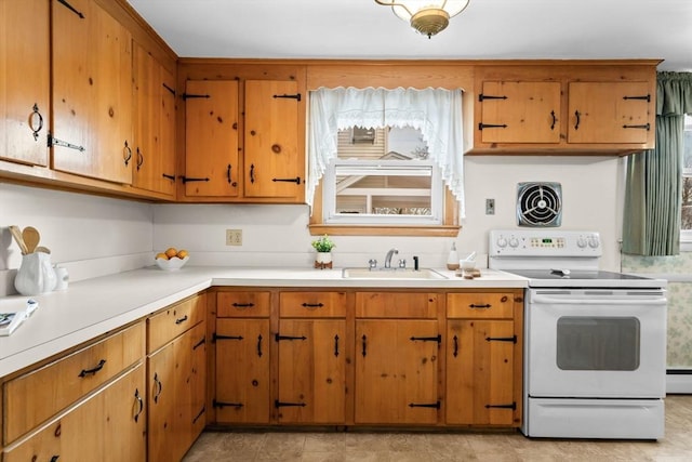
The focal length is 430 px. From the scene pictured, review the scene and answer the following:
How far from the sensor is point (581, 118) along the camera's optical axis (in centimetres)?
271

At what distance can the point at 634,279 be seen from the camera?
7.92 ft

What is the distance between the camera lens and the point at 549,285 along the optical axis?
2.37 metres

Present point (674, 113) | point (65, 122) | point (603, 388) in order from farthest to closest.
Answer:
1. point (674, 113)
2. point (603, 388)
3. point (65, 122)

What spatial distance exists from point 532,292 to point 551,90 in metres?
1.31

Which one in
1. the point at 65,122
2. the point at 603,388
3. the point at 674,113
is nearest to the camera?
the point at 65,122

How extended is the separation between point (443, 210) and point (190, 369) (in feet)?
6.44

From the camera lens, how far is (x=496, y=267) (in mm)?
2959

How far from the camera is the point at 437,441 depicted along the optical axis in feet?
7.81

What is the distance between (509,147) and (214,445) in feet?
8.16

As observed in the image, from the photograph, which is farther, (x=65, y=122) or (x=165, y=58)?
(x=165, y=58)

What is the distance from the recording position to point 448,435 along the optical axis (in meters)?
2.45

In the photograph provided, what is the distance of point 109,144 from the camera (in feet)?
6.35

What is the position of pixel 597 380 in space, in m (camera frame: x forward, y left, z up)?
(2.36, -1.39, -0.82)

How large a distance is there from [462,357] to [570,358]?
1.93ft

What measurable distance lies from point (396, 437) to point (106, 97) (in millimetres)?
2282

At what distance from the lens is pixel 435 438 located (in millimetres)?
2414

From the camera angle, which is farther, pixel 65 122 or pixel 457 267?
pixel 457 267

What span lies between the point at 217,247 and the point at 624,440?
2.75m

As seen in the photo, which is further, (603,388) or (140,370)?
(603,388)

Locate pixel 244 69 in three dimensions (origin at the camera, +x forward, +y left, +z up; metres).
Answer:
(2.74, 0.65, 1.03)

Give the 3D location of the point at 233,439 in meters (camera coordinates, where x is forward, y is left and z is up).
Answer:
(2.39, 0.63, -1.17)

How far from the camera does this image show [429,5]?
1.60 metres
